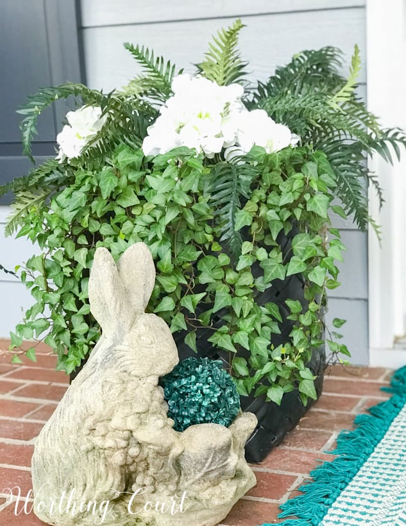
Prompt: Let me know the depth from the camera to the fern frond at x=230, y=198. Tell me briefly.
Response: Estimated at 1.67 meters.

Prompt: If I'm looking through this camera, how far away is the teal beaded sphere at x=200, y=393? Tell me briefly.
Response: Close to 1.61 meters.

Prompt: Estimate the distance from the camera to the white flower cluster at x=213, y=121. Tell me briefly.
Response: Looks like 1.74 meters.

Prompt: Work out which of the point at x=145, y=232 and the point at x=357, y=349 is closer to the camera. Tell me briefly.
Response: I'd say the point at x=145, y=232.

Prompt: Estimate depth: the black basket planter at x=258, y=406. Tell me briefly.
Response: Somewhere near 1.82 meters.

